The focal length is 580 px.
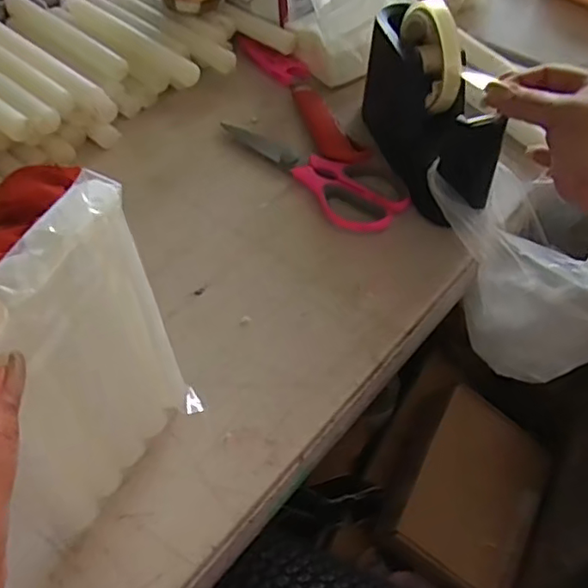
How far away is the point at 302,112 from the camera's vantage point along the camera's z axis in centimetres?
60.2

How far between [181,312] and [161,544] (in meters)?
0.17

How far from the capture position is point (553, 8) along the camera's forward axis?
0.74 meters

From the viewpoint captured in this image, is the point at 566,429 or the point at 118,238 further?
the point at 566,429

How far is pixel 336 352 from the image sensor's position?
1.440ft

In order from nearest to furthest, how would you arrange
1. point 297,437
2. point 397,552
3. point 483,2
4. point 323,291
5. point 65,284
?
point 65,284
point 297,437
point 323,291
point 483,2
point 397,552

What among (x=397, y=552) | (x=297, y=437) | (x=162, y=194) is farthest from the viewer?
(x=397, y=552)

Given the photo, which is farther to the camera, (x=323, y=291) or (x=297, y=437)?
(x=323, y=291)

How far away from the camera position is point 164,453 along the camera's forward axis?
15.44 inches

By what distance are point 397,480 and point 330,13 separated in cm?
67.9

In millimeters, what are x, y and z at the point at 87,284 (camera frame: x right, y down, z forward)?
(-86, -4, 243)

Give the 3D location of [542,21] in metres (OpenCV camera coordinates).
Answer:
(0.311, -0.341, 0.728)

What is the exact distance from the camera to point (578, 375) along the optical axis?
2.887 ft

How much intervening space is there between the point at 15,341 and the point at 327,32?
0.50m

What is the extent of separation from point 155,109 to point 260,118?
0.385ft

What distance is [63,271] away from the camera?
0.758ft

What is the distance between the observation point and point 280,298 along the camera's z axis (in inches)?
18.49

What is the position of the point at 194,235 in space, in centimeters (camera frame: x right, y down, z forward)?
(-8.6, -5.0, 50.4)

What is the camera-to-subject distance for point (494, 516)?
0.88m

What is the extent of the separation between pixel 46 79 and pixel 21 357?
1.269 feet

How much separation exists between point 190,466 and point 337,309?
0.16 meters

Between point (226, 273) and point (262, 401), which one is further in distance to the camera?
point (226, 273)

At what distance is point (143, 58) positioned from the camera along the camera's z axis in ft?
1.96
